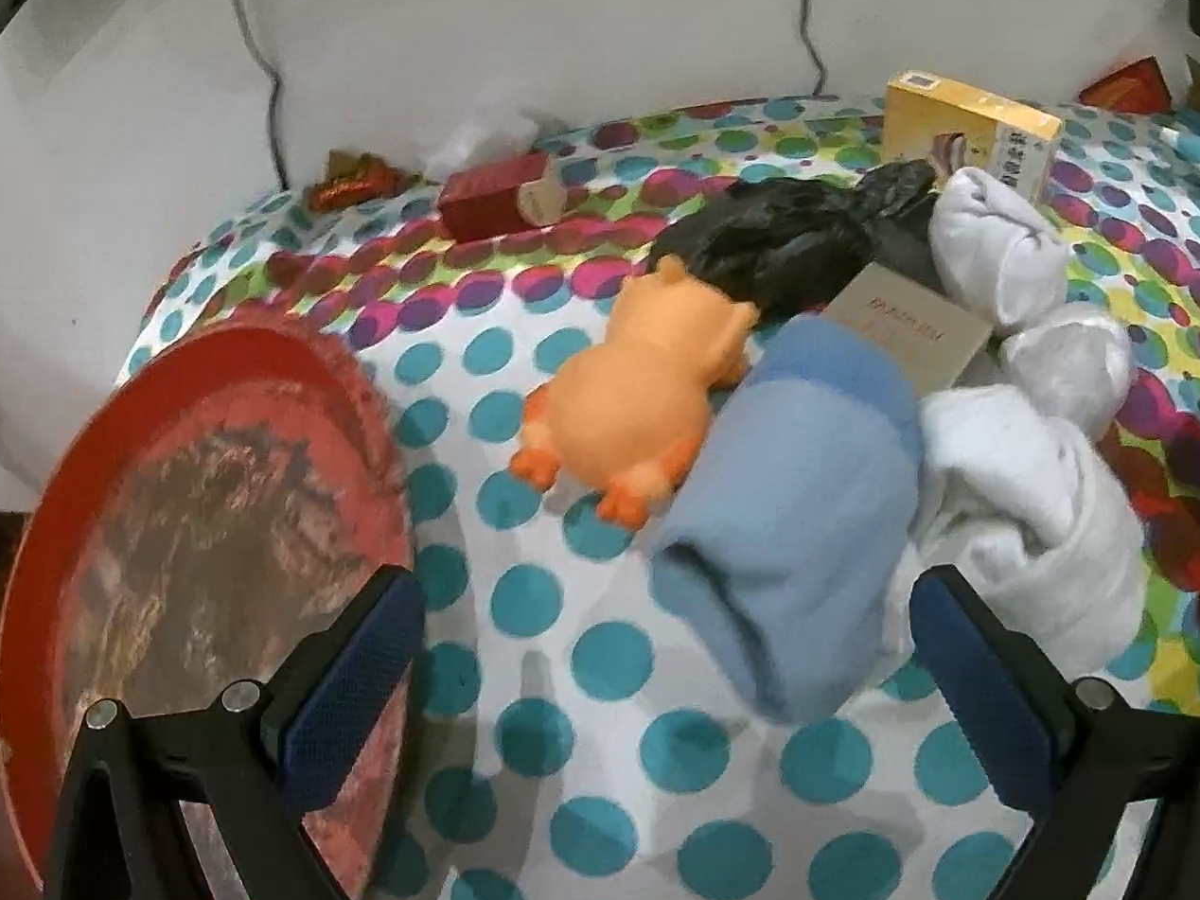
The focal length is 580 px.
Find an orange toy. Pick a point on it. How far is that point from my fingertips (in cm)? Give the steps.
Where the fingertips would meet: pixel (666, 554), depth ≈ 13.1 cm
Orange toy: pixel (625, 414), depth ≈ 15.8 cm
Forward = object depth - fingertip depth = 15.8 - 13.1 = 2.7 cm
Right of the fingertips ≈ -1.1 cm
Down from the fingertips ≈ -3.1 cm
Total distance = √(forward² + right² + down²) = √(2.7² + (-1.1)² + (-3.1)²) = 4.3 cm
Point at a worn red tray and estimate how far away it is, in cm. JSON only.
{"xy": [220, 509], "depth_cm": 21.1}
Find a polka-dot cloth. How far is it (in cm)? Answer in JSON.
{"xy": [599, 812], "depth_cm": 12.9}
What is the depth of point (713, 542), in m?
0.09
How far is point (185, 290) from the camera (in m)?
0.29
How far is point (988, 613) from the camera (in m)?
0.08
